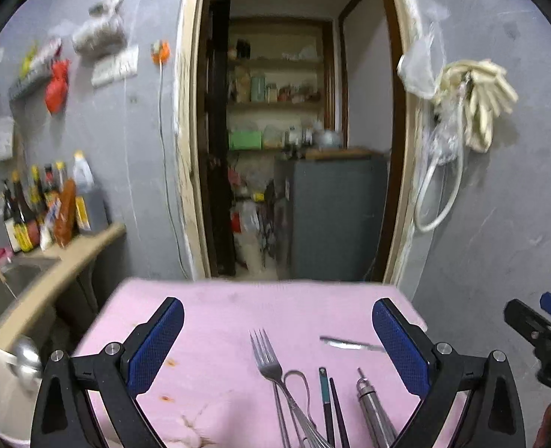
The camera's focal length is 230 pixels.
Input: Between the spot at pixel 279,137 and the spot at pixel 444,229, what's the distance? Use feet. A rough figure will do.
Output: 5 feet
Input: Depth comparison between the spot at pixel 444,229 and the spot at pixel 279,137: which is farther?
Output: The spot at pixel 279,137
Input: Guess how far the spot at pixel 355,89 is from the lens. Use feet. A rough figure will do.
Output: 4 feet
Input: For this image, determine the depth of the spot at pixel 288,245. Use feet. A rough figure will do.
Output: 4 feet
Input: Please estimate how far the spot at pixel 258,166 lies from the spot at pixel 122,132. Use feet. A rough figure will do.
Output: 5 feet
